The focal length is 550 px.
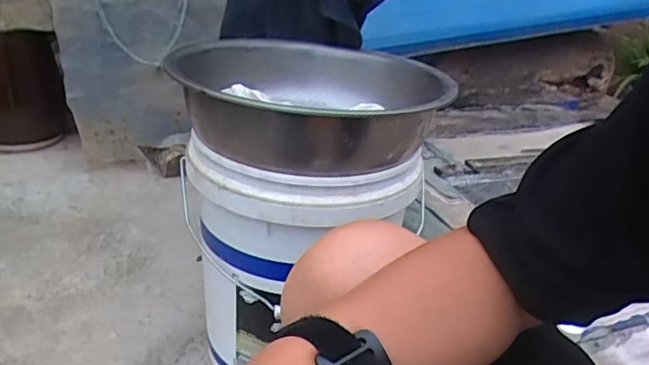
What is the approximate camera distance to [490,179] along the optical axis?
1.242 m

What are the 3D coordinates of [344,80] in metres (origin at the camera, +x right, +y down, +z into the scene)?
(0.031, -0.161, 0.868)

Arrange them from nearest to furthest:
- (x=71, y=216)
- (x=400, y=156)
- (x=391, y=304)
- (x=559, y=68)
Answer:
(x=391, y=304)
(x=400, y=156)
(x=71, y=216)
(x=559, y=68)

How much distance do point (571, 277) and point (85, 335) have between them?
0.818 meters

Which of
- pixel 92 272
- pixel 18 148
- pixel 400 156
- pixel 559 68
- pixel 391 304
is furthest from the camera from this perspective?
pixel 559 68

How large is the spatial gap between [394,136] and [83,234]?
812 mm

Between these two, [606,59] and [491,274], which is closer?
[491,274]

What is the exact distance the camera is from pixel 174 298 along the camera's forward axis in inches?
38.85

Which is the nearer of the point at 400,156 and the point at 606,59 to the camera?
the point at 400,156

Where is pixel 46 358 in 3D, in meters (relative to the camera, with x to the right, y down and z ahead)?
(-0.427, 0.270, 0.844)

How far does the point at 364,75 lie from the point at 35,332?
0.671 m

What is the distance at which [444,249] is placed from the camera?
0.345 m

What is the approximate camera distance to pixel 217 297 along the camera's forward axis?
0.745m

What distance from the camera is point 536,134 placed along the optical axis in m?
1.523

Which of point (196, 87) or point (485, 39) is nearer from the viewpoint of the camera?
point (196, 87)

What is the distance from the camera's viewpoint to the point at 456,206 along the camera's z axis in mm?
1127

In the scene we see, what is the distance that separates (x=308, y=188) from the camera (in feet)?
2.016

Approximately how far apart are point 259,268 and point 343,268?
31.5cm

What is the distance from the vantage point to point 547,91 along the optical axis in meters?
1.865

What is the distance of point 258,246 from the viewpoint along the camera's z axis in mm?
665

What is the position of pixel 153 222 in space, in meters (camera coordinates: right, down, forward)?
(-0.371, 0.088, 1.198)

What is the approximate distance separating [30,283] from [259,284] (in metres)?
0.542

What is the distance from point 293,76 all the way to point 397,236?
0.510 meters
